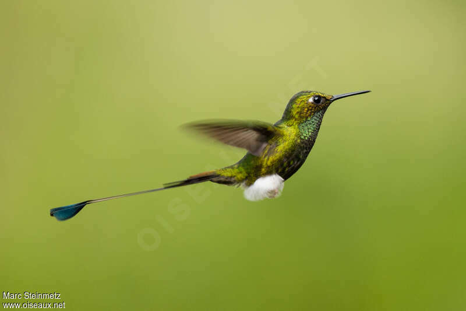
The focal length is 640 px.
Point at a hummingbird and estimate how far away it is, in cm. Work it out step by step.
Pixel: (260, 146)
Endpoints: (57, 219), (367, 90)
Size in pixels = sqrt((367 - 57)**2 + (219 - 90)**2) = 336 px
Actual size ~ 11.7 cm
Distance from the camera = focal length * actual size / size in pixels = 640 * 11.7 / 336 = 22.3 cm
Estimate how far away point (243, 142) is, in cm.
21.5
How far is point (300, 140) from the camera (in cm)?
22.5
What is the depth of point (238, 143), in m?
0.213
